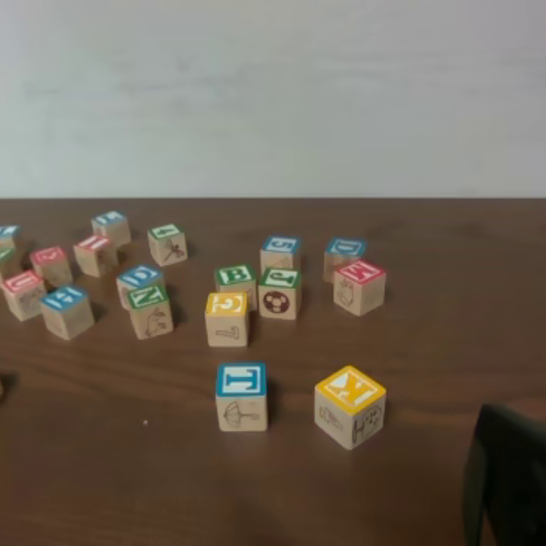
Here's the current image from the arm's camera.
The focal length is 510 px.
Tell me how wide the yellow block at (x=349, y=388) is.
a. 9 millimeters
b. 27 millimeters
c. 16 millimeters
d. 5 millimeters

b. 27 millimeters

